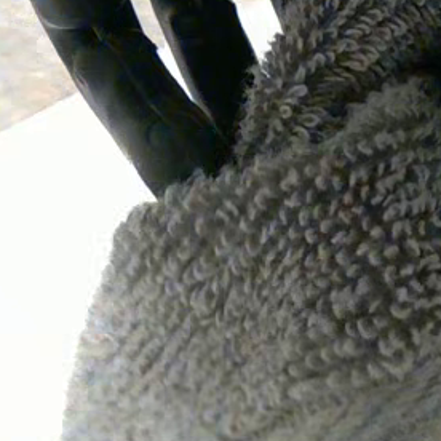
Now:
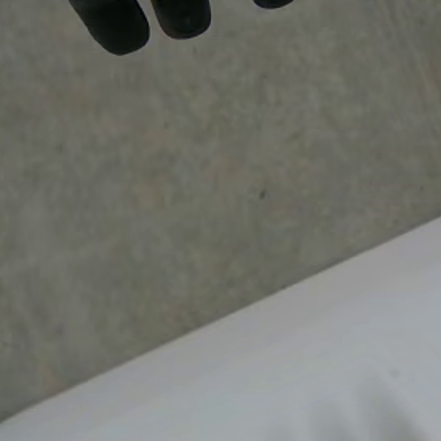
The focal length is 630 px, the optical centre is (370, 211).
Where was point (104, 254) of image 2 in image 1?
out of view
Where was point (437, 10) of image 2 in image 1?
out of view
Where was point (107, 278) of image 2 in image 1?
out of view
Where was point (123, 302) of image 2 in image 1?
out of view
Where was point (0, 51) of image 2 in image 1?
out of view
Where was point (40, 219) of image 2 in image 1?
out of view
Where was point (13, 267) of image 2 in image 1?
out of view
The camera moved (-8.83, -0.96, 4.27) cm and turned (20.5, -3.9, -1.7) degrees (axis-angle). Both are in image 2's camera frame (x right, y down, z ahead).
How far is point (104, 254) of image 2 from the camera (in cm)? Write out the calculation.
In image 1: out of view, so can't triangulate
Depth ≈ 62.1 cm
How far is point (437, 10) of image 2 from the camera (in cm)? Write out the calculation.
In image 1: out of view, so can't triangulate
Depth ≈ 67.1 cm
